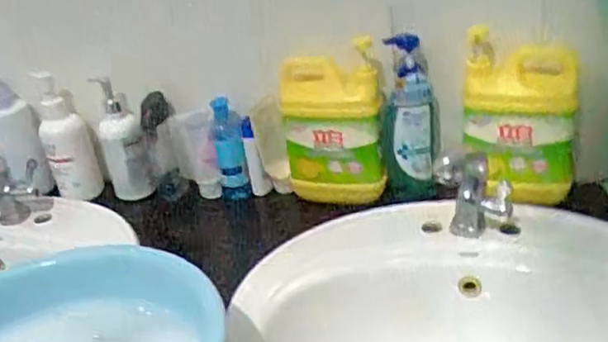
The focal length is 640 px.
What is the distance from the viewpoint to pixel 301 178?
3.138 feet

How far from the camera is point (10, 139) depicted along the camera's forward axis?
104.6cm

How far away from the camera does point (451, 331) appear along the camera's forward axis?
31.66 inches

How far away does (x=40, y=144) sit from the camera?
1.04 meters

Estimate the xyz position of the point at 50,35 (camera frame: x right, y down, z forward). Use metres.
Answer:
(-0.407, -0.217, 1.031)

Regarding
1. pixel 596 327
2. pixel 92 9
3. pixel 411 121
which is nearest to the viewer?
pixel 596 327

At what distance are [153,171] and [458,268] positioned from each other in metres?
0.52

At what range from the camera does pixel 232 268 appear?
42.47 inches

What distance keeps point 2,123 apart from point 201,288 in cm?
58.6

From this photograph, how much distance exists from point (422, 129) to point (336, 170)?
0.14 m

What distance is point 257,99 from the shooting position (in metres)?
1.01

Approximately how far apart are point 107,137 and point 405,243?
519mm

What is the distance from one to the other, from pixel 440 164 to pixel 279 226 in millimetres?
380

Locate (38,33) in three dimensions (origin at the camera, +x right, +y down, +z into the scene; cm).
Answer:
(-42.9, -22.2, 103.4)

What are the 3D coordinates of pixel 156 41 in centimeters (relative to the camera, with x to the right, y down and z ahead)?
(-23.3, -20.4, 101.2)

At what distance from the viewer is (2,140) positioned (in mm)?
1048

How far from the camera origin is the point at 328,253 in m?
0.83

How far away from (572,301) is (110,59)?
73.1cm

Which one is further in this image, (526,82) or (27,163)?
(27,163)

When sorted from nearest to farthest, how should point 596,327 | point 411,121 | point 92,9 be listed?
1. point 596,327
2. point 411,121
3. point 92,9

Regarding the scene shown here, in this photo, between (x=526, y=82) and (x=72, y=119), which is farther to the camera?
(x=72, y=119)

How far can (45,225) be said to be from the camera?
1034mm

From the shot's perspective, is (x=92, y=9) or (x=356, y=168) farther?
(x=92, y=9)
